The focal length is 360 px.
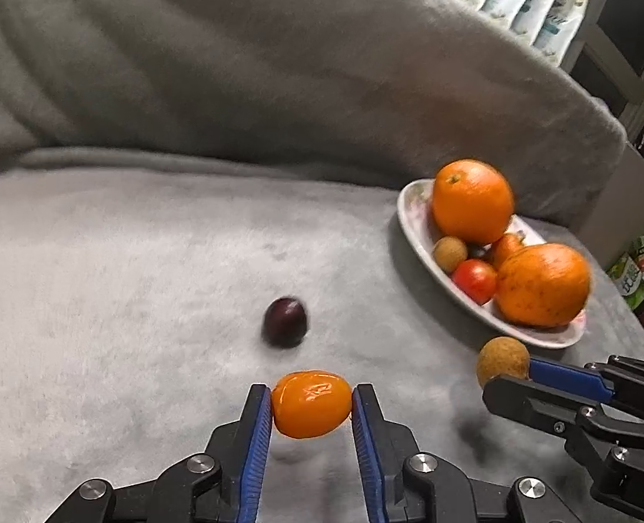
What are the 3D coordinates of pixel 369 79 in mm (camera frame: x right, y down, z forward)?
(35, -135, 242)

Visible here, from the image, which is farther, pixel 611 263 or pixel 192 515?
pixel 611 263

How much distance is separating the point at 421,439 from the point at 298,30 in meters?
0.250

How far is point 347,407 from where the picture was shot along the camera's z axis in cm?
11.3

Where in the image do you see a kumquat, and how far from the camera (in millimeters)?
(312, 404), 107 millimeters

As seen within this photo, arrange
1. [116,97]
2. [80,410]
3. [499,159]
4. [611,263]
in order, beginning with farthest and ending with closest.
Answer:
[611,263] > [499,159] > [116,97] > [80,410]

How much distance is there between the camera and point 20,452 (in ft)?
0.288

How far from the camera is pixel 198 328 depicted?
0.162 metres

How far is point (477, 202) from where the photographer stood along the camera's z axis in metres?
0.240

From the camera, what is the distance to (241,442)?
0.084 m

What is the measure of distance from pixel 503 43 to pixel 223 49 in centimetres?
23.5

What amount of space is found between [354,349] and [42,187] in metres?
0.236

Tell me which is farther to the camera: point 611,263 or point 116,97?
point 611,263

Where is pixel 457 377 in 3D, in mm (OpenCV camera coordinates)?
(77, 64, 187)

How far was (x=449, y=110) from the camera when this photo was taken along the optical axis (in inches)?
11.11

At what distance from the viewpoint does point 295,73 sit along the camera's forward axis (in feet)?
0.743

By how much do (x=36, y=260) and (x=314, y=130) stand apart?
0.213m

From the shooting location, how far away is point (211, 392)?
0.141m
